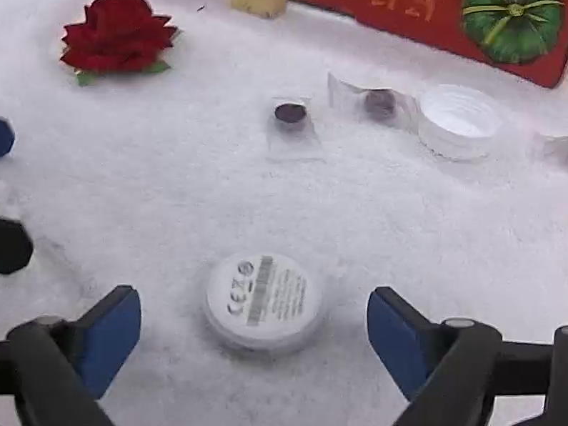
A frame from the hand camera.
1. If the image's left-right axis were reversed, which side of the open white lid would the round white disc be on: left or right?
Right
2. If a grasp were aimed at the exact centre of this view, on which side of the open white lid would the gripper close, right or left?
Left
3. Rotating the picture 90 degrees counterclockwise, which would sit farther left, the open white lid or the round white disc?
The open white lid
